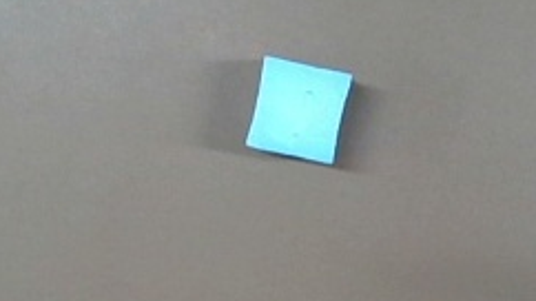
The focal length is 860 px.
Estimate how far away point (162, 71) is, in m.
0.632
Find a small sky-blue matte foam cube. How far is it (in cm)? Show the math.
Position in the image: (302, 98)
Edges: (289, 156), (308, 66)
Size in pixels = √((308 - 289)² + (156 - 66)²) = 92 px
Physical size ≈ 6.2 cm
Depth = focal length · physical size / size in pixels = 860 · 6.2 / 92 = 58.0 cm
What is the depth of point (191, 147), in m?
0.641
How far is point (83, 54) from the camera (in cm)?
63.0
